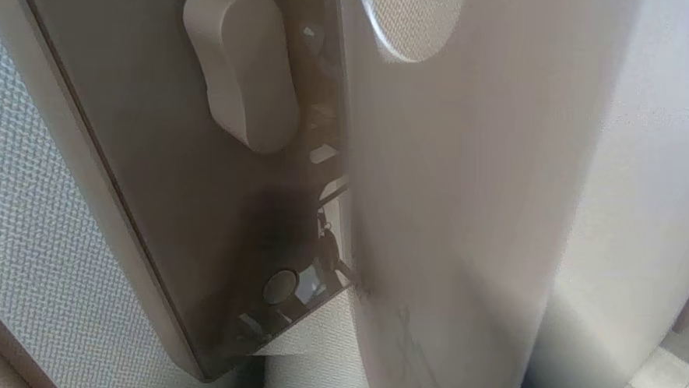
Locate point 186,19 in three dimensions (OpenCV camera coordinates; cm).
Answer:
(-3.7, -4.0, 11.7)

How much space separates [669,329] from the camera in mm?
1054

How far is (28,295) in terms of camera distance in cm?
13.3

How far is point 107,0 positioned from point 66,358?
109mm

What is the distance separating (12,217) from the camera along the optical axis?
121 mm

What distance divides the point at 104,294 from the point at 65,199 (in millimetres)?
36

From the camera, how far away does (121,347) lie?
16.4cm

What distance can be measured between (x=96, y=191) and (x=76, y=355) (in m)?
0.062

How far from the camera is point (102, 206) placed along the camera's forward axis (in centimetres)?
13.2

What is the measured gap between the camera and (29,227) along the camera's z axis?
4.88 inches

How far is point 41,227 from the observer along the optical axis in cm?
12.6

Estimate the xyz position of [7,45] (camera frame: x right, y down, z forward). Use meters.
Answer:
(-0.071, -0.031, 0.103)

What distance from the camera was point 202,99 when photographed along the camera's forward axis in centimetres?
13.0

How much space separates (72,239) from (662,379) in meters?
1.134

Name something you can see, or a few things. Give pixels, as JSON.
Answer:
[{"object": "lock plate", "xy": [164, 191]}, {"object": "sign", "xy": [451, 206]}]
